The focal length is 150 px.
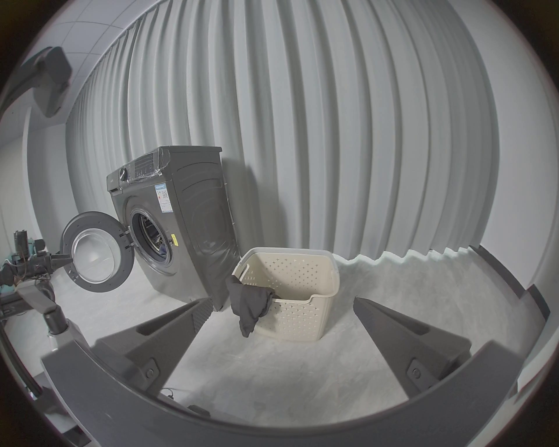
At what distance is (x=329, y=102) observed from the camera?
673 millimetres

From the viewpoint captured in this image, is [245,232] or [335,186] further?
[245,232]

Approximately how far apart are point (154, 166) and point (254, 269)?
0.601 m

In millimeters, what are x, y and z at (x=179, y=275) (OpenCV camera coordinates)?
(-507, 266, 654)

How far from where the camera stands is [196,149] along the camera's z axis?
578 mm

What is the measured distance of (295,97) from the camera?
69.4 cm

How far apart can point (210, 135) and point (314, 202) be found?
844 millimetres

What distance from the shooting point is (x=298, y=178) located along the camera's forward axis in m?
0.886

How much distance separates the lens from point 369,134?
721mm

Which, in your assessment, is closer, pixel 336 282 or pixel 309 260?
pixel 336 282

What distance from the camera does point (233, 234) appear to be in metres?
0.928

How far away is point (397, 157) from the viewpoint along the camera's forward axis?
722mm

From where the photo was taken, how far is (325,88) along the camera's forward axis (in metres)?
0.636

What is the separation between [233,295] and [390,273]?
998 millimetres

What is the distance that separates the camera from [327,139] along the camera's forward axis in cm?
75.9

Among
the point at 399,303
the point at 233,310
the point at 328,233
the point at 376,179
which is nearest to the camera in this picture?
the point at 233,310

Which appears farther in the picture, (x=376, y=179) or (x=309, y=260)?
(x=376, y=179)

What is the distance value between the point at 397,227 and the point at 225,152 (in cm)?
127.6

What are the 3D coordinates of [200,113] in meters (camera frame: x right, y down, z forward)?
(-0.532, -0.731, 0.803)

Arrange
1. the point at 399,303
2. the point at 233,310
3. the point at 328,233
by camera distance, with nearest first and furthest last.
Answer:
1. the point at 233,310
2. the point at 399,303
3. the point at 328,233

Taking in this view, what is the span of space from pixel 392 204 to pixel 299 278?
75.5 cm

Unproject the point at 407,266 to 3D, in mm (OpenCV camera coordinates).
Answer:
(942, 324, 895)

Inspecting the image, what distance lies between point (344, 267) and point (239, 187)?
92.6cm
